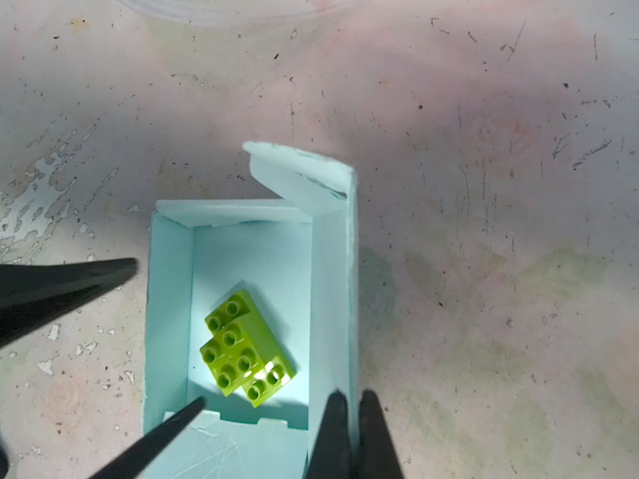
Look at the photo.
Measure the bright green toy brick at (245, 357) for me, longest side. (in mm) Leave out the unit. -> 62
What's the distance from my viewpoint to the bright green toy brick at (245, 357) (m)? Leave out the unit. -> 0.231
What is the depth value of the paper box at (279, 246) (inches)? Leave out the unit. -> 10.4
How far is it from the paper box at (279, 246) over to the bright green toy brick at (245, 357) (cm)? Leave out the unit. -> 6.9
